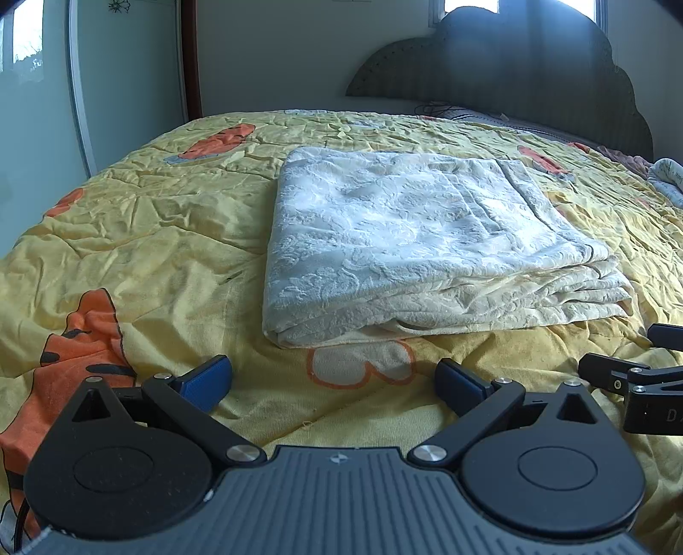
**Question:** Distance of the yellow bedspread at (149, 238) from the lens? Answer in a sentence.
**Answer:** The photo places the yellow bedspread at (149, 238) at a depth of 0.228 m.

**Question:** Length of the straight line joining the cream-white embossed towel at (409, 238) and the dark scalloped headboard at (512, 77)? Answer in a sentence.
**Answer:** The cream-white embossed towel at (409, 238) and the dark scalloped headboard at (512, 77) sit about 1.586 m from each other.

**Question:** Find the depth of the cream-white embossed towel at (409, 238). Answer in a sentence.
**Answer:** The estimated depth of the cream-white embossed towel at (409, 238) from the camera is 0.198 m.

